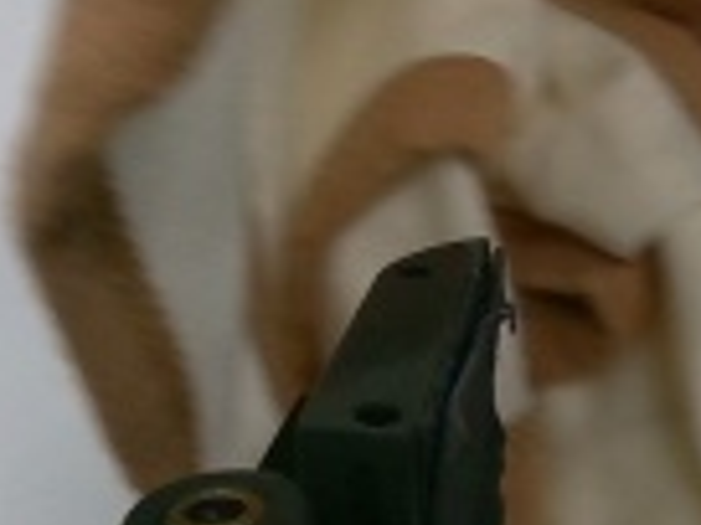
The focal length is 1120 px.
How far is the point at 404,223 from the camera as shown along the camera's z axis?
0.456 ft

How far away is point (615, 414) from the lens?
148 millimetres

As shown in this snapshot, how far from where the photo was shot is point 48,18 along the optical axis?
0.23m

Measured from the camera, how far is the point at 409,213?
0.14 meters

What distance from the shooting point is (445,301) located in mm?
95

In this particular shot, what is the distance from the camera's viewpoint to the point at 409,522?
0.07m

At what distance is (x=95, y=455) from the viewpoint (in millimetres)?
170
